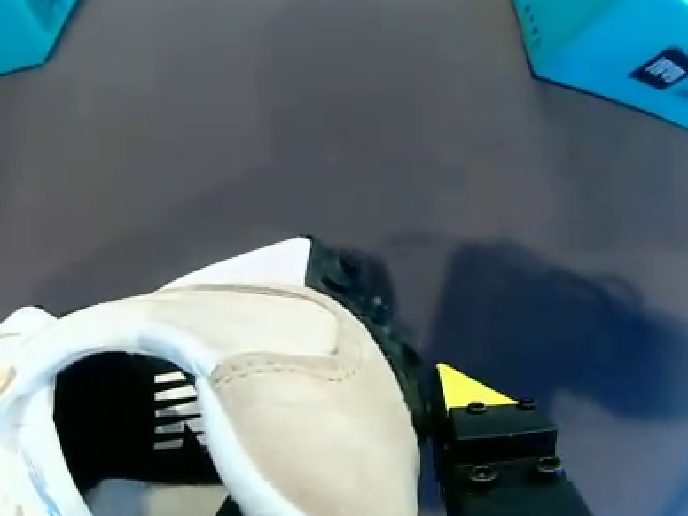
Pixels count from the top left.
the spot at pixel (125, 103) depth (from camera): 8.3 inches
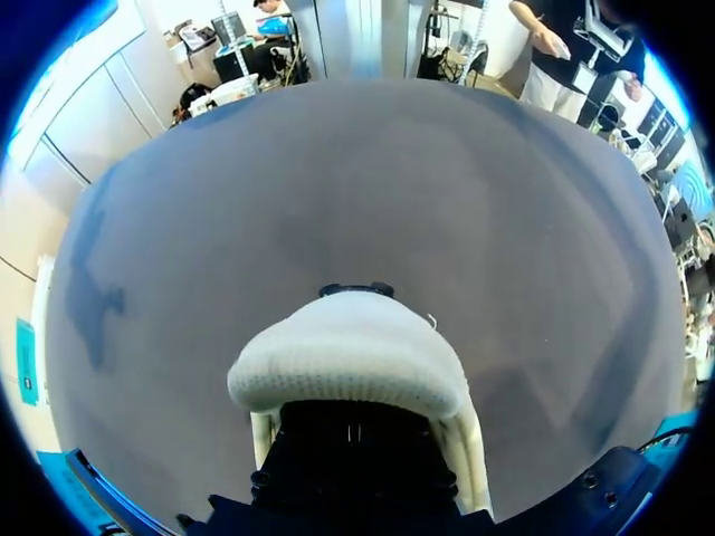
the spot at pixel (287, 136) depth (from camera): 8.6 inches
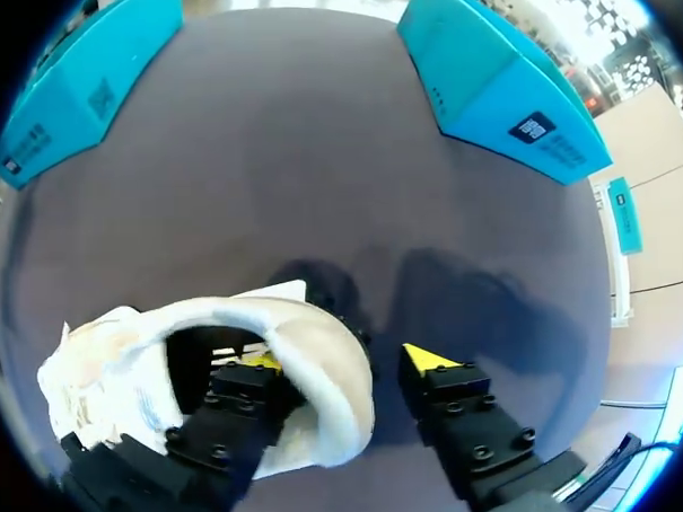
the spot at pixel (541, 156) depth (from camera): 9.4 inches
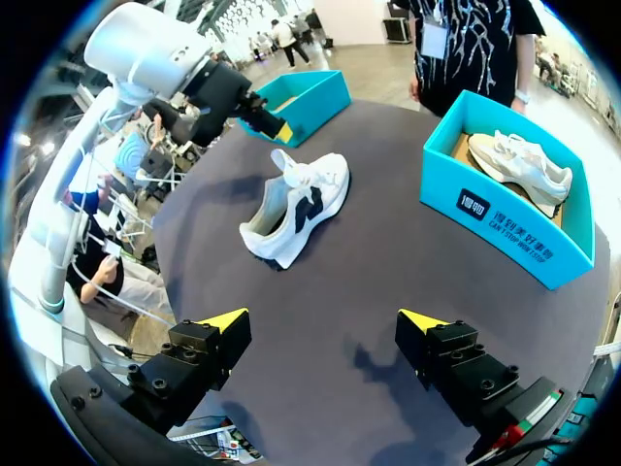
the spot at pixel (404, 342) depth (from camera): 3.9 inches
